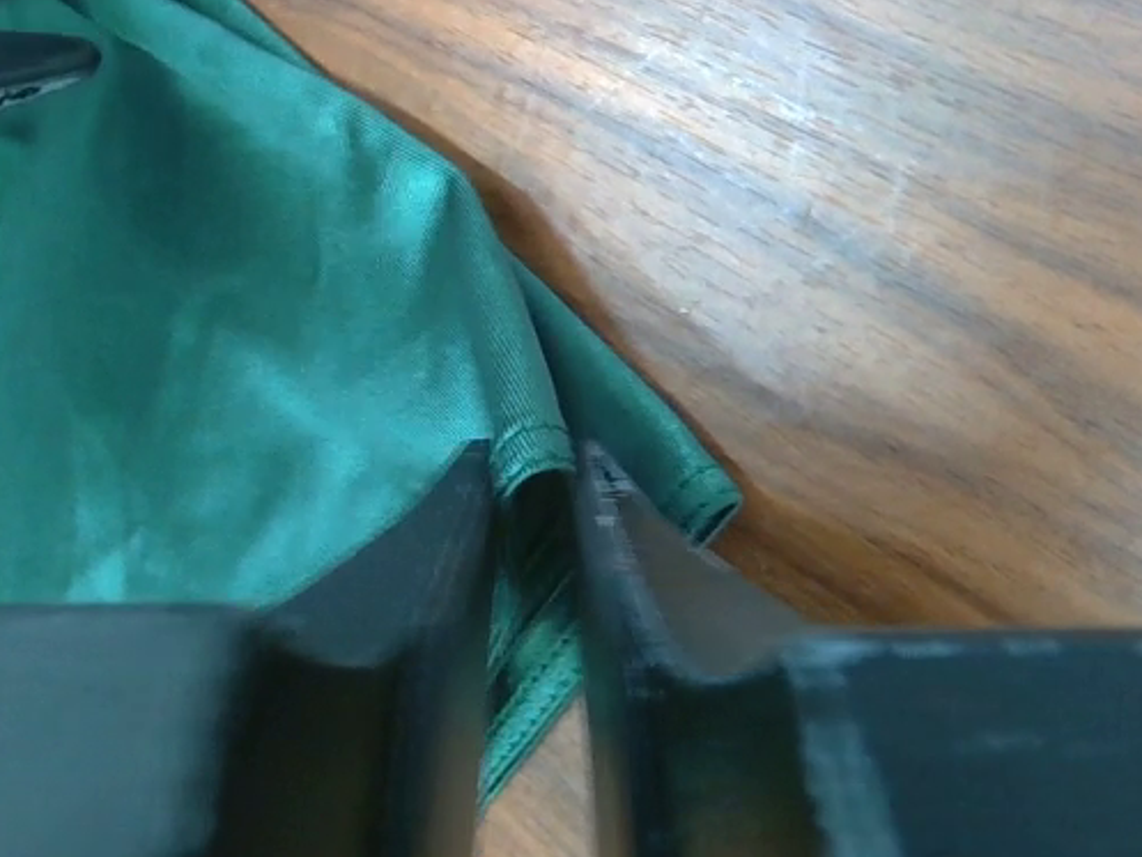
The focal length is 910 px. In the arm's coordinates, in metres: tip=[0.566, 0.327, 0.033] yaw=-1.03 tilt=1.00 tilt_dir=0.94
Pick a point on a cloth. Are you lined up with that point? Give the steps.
Cloth: at (178, 322)
Where the gripper would land, going straight down: (554, 454)
Offset right in the picture ~ -0.098 m
Offset up in the picture ~ 0.024 m
Picture right, in the arm's axes = (cos(yaw), sin(yaw)) = (cos(-1.03), sin(-1.03)) = (0.515, -0.857)
Picture up, in the arm's axes = (-sin(yaw), cos(yaw)) = (0.857, 0.515)
Move = offset right * picture right + offset up * picture up = -0.098 * (0.515, -0.857) + 0.024 * (0.857, 0.515) = (-0.030, 0.096) m
Target = tip + move = (0.566, 0.327) + (-0.030, 0.096) = (0.536, 0.423) m
Length of the move = sqrt((-0.030)**2 + 0.096**2) = 0.101 m
Lined up (within 0.02 m)? 0.101 >= 0.02, so no
